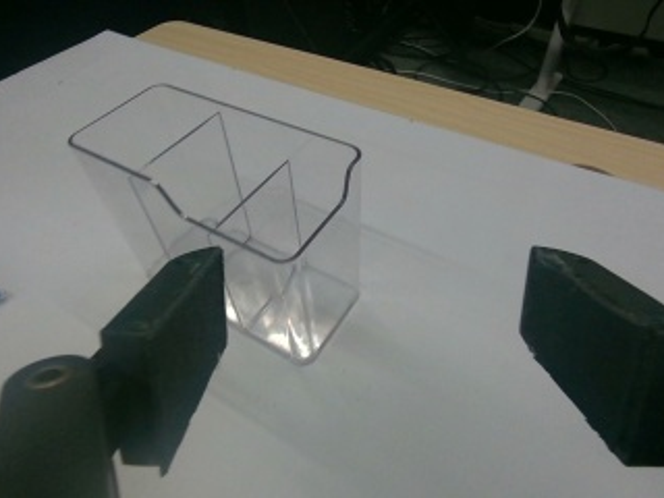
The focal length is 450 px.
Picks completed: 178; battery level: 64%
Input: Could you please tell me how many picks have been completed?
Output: 178 picks
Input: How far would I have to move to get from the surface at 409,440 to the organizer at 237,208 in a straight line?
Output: Approximately 13.5 centimeters.
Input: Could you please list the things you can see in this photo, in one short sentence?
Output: There is a clear plastic container with dividers, a white surface, a light wooden edge, some cables and two dark gripper fingers.
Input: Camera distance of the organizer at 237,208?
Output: Its depth is about 20.6 centimeters.
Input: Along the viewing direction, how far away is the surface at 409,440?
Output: The depth is 21.0 centimeters.
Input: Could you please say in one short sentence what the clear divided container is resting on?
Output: The clear divided container is on the white surface.
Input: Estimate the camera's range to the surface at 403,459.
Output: The camera is 20.5 centimeters from the surface at 403,459.
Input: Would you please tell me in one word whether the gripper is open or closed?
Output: Open
